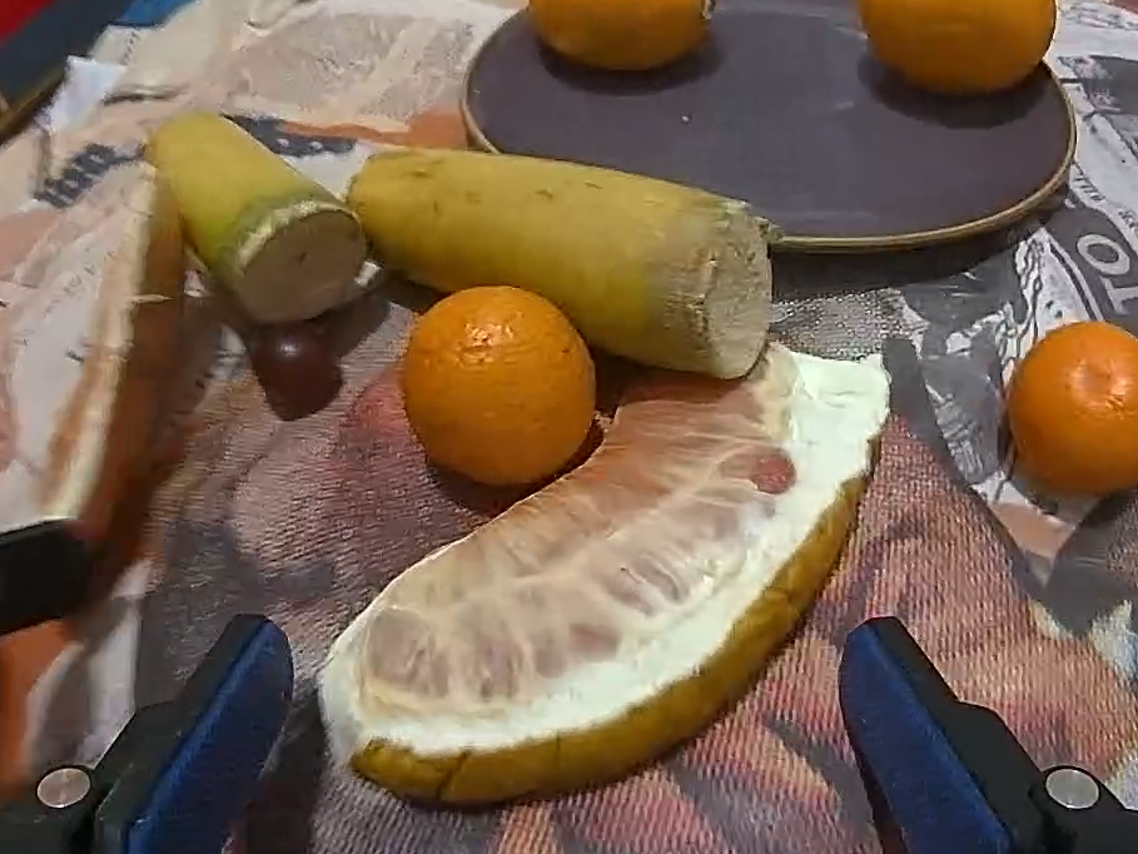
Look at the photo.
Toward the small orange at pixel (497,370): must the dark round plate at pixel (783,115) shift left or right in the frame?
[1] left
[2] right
1
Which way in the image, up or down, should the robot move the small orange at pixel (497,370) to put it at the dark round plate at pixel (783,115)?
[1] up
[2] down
1
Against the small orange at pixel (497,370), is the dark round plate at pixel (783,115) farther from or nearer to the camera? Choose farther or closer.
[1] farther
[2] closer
1
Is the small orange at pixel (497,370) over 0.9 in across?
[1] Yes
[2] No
1
